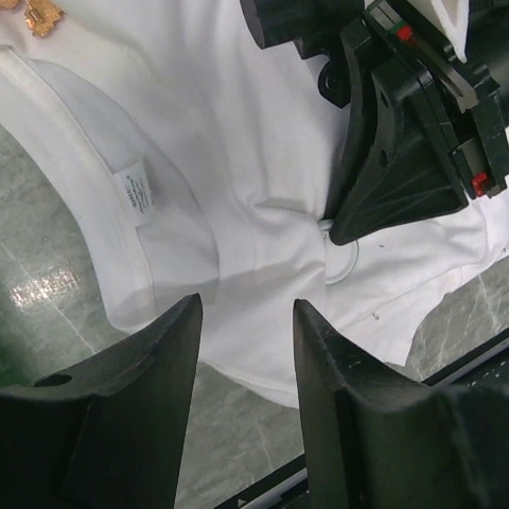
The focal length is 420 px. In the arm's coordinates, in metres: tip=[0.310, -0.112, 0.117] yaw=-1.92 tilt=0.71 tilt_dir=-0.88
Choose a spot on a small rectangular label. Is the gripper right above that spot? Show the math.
Small rectangular label: at (134, 194)
Spot straight below the gripper: (182, 239)
Offset right in the picture ≈ -0.025 m
Offset up in the picture ≈ 0.027 m
Picture right, in the arm's axes = (cos(yaw), sin(yaw)) = (cos(-1.92), sin(-1.92)) = (-0.342, -0.940)
Picture up, in the arm's axes = (-sin(yaw), cos(yaw)) = (0.940, -0.342)
Move = offset right * picture right + offset up * picture up = -0.025 * (-0.342, -0.940) + 0.027 * (0.940, -0.342) = (0.034, 0.014) m
Goal = tip + move = (0.310, -0.112) + (0.034, 0.014) = (0.344, -0.098) m
Distance to move = sqrt(0.034^2 + 0.014^2) = 0.037 m
Lined up (within 0.02 m)? 0.037 >= 0.02, so no
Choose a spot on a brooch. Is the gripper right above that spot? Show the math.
Brooch: at (41, 15)
Spot straight below the gripper: (182, 239)
Offset right in the picture ≈ -0.060 m
Offset up in the picture ≈ 0.110 m
Picture right, in the arm's axes = (cos(yaw), sin(yaw)) = (cos(-1.92), sin(-1.92)) = (-0.342, -0.940)
Picture up, in the arm's axes = (-sin(yaw), cos(yaw)) = (0.940, -0.342)
Move = offset right * picture right + offset up * picture up = -0.060 * (-0.342, -0.940) + 0.110 * (0.940, -0.342) = (0.124, 0.019) m
Goal = tip + move = (0.310, -0.112) + (0.124, 0.019) = (0.434, -0.093) m
Distance to move = sqrt(0.124^2 + 0.019^2) = 0.125 m
Lined up (within 0.02 m)? 0.125 >= 0.02, so no
